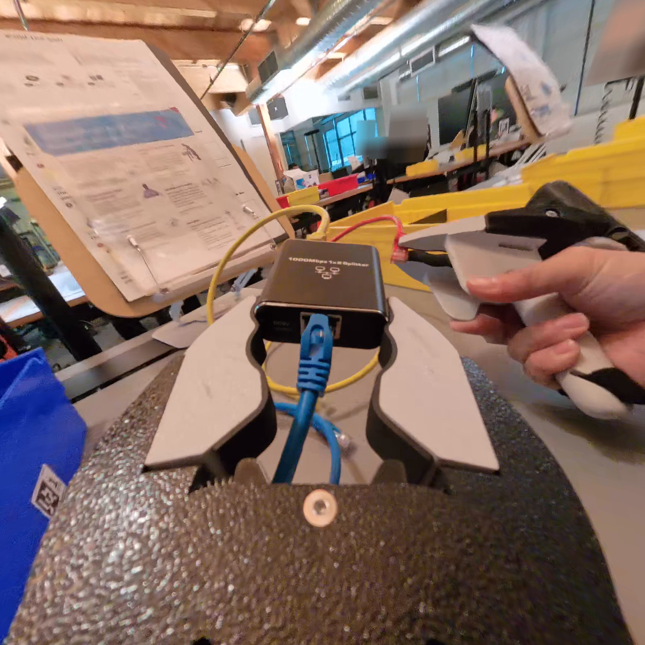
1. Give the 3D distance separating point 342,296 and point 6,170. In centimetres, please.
~708cm
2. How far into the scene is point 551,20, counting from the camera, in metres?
~4.76m
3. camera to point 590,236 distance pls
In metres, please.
~0.17m
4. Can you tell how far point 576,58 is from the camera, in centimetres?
~468cm
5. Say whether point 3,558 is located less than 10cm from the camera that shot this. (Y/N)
N
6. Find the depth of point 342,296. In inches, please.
~4in
